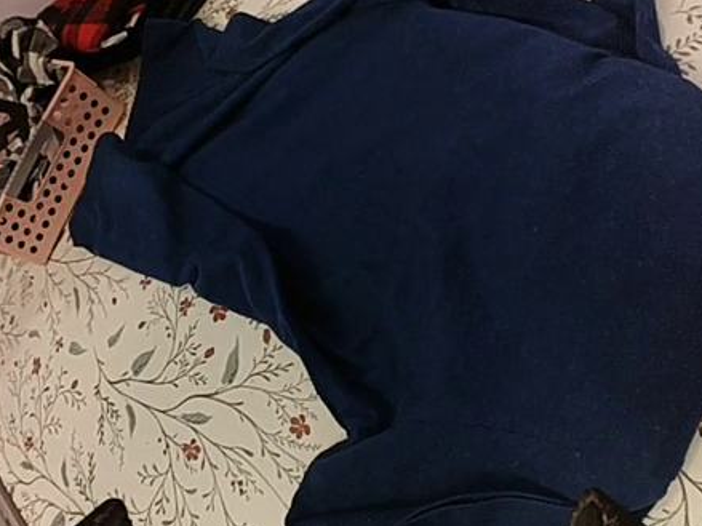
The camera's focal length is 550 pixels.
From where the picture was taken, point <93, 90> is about 484 mm away.
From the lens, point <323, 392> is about 282 mm away.
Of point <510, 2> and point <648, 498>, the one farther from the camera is point <510, 2>.
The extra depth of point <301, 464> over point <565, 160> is 52 mm.
